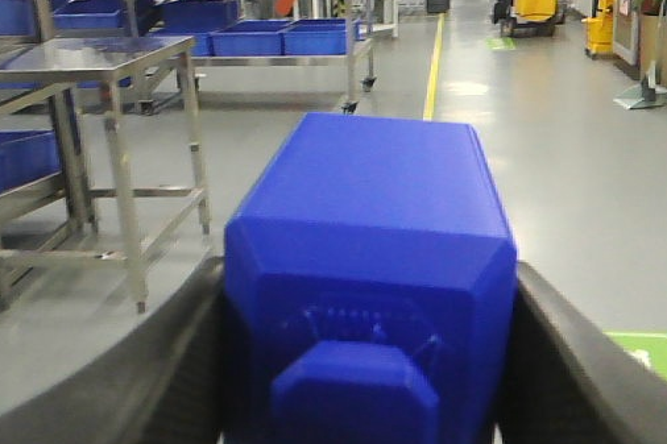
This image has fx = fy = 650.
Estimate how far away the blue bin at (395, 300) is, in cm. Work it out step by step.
Physical size: about 4.4 cm
Edges: (222, 292), (512, 307)
Size in the image = sqrt((512 - 222)^2 + (307 - 292)^2) = 290 px
Depth = focal length * physical size / size in the image = 650 * 4.4 / 290 = 9.9 cm
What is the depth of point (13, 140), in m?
2.457
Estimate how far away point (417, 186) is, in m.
0.111
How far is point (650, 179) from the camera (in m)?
2.964
